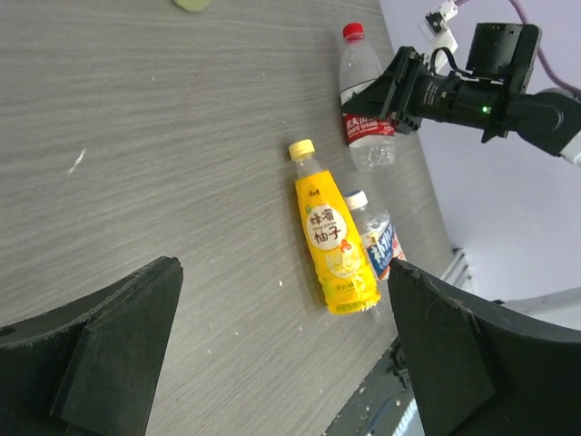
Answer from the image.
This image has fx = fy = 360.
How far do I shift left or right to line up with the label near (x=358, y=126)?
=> right by 106 millimeters
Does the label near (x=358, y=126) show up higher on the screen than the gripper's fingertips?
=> yes
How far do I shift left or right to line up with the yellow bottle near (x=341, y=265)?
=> right by 63 millimeters
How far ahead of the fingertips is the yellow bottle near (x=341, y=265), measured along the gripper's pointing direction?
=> around 141 millimeters
